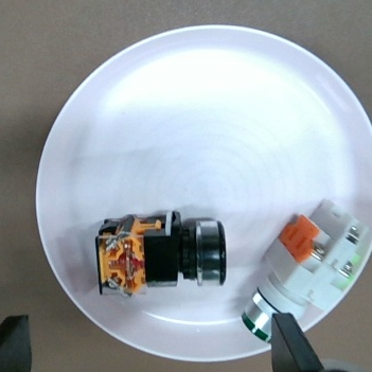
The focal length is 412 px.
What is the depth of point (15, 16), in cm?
20.9
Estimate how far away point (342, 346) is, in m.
0.260
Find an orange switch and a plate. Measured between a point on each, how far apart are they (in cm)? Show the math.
Orange switch: pixel (159, 253), depth ≈ 20.8 cm
Plate: pixel (206, 128), depth ≈ 22.5 cm
Difference across the image ≈ 7.0 cm
Depth difference = 22.5 - 20.8 = 1.7 cm
Distance = √(difference across the image² + depth difference²) = √(7.0² + 1.7²) = 7.2 cm
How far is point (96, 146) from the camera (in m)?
0.222
